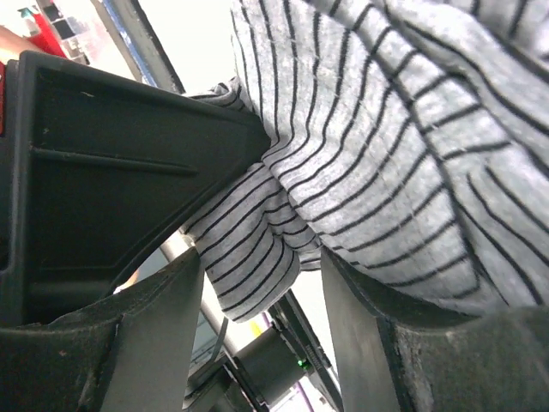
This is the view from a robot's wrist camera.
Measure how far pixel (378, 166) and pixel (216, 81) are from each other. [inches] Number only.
4.3
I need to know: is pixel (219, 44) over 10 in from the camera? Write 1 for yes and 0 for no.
0
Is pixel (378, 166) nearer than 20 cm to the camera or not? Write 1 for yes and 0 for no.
1
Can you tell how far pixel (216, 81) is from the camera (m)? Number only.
0.169
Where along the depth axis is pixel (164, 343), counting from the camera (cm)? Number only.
9.1
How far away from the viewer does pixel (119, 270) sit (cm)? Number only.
9.9
